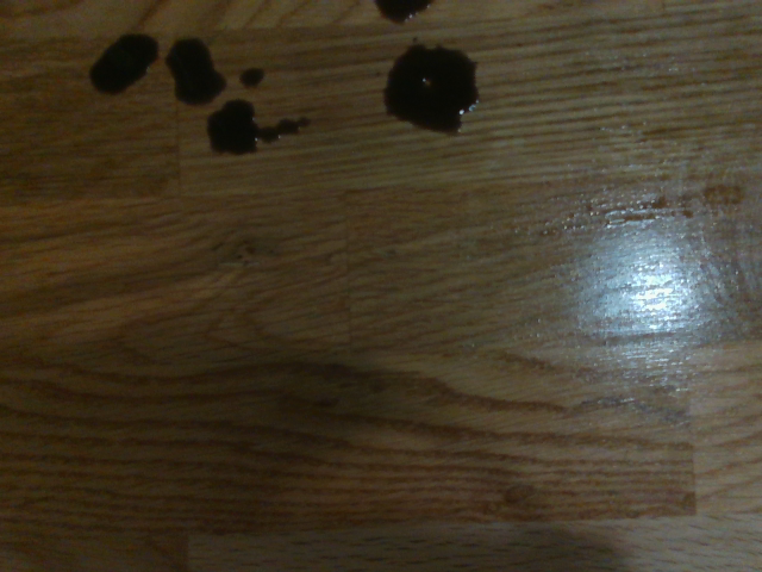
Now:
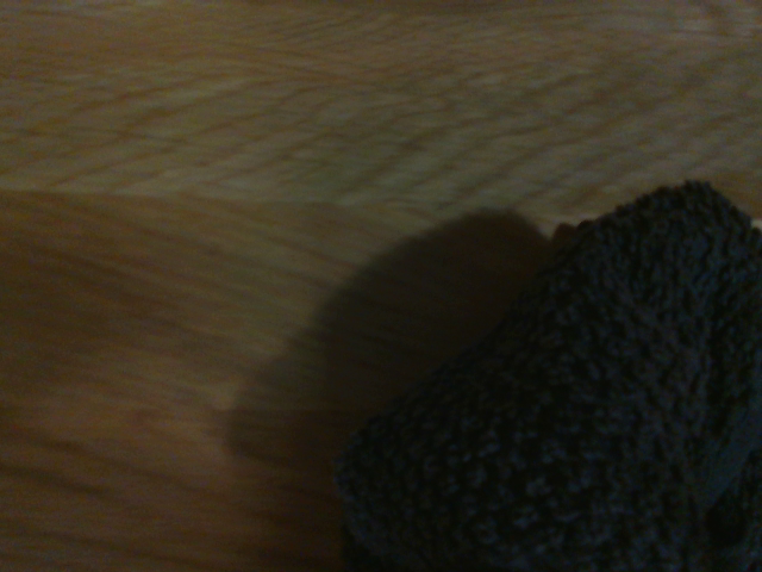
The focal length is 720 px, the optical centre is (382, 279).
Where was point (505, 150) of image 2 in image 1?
out of view
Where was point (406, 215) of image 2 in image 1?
out of view
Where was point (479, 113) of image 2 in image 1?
out of view
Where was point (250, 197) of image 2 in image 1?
out of view
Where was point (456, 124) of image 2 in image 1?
out of view
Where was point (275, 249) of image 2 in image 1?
out of view
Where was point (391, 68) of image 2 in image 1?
out of view
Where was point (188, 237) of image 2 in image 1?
out of view
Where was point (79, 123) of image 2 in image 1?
out of view
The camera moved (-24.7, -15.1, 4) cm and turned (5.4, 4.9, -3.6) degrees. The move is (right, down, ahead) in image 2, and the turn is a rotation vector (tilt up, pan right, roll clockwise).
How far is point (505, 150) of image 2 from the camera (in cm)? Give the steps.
In image 1: out of view, so can't triangulate
Depth by eye: about 18.9 cm
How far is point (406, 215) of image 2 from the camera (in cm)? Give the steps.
In image 1: out of view, so can't triangulate
Depth by eye: about 18.4 cm
